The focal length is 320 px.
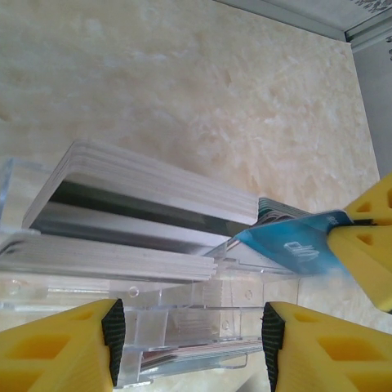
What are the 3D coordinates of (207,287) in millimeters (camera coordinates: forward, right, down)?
(273, 10, 77)

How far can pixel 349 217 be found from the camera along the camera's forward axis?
135 millimetres

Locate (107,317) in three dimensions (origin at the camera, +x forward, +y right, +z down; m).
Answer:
(0.078, -0.022, 0.030)

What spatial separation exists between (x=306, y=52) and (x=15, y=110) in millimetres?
406

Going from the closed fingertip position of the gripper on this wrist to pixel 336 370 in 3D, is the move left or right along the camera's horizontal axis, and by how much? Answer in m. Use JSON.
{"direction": "right", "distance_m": 0.025}

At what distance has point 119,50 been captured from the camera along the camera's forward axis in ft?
0.816

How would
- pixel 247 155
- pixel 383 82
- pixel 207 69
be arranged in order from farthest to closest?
pixel 383 82 > pixel 247 155 > pixel 207 69

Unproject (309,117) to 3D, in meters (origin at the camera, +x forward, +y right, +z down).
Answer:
(0.436, 0.153, -0.105)

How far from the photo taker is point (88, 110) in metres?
0.225

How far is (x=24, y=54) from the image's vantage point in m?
0.201

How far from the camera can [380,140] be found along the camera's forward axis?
0.644 metres

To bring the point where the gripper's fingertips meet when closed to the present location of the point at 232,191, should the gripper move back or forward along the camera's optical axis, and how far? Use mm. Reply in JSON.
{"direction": "forward", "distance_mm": 41}

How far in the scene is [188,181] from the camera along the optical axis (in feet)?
0.392

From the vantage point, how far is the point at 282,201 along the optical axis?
1.203 feet

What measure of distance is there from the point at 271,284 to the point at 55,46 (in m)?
0.284

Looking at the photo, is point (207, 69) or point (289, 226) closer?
point (289, 226)

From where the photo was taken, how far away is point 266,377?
1.012ft

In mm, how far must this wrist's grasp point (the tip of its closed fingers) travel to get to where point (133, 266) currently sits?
36

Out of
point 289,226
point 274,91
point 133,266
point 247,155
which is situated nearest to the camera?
point 133,266

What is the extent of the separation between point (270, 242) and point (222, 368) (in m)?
0.162

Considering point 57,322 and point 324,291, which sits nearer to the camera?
point 57,322

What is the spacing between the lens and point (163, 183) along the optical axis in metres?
0.112

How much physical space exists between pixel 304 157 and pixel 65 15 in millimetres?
308

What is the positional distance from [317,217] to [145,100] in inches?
6.89

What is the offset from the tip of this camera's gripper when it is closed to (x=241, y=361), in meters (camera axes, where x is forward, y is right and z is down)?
(0.196, 0.042, 0.115)

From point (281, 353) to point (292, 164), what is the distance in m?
0.339

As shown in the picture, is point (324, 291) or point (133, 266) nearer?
point (133, 266)
